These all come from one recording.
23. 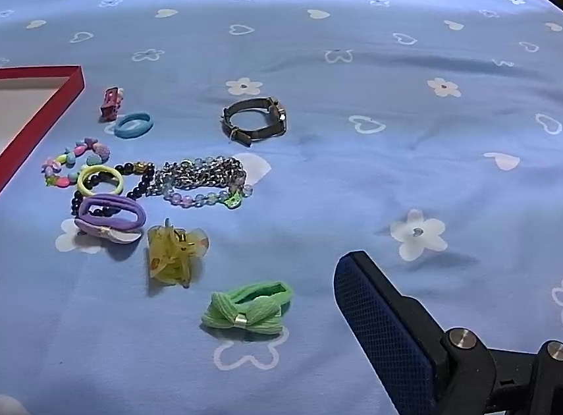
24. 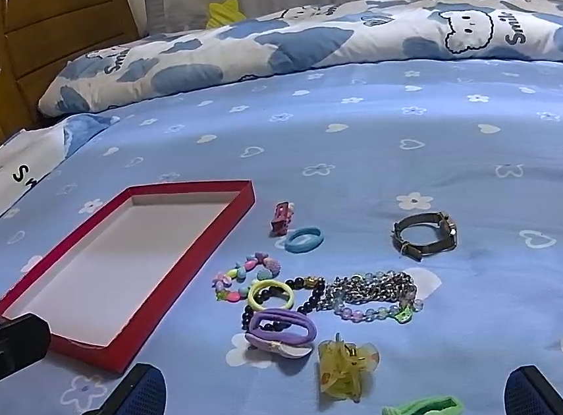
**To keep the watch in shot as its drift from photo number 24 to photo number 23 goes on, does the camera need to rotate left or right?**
Left

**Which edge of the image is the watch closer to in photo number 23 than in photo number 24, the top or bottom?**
Top

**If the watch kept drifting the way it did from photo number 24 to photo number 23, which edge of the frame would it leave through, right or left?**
Left

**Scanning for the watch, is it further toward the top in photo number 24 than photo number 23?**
No

